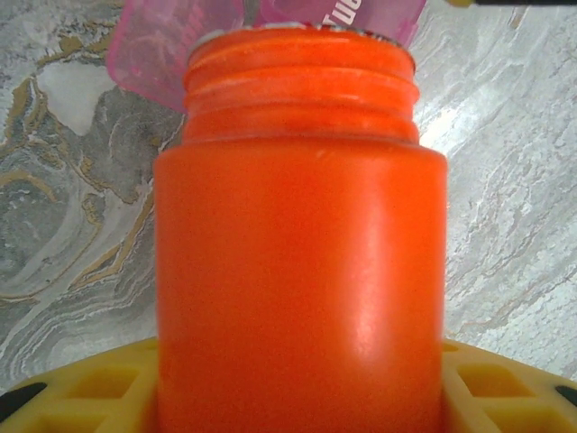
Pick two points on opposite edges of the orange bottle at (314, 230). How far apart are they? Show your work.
Real size ≈ 5.1 cm
Endpoints: (157, 230), (444, 230)
Size in the image = 444 - 157 = 287 px
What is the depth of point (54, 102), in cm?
9.9
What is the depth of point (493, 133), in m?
0.131
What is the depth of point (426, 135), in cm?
12.6
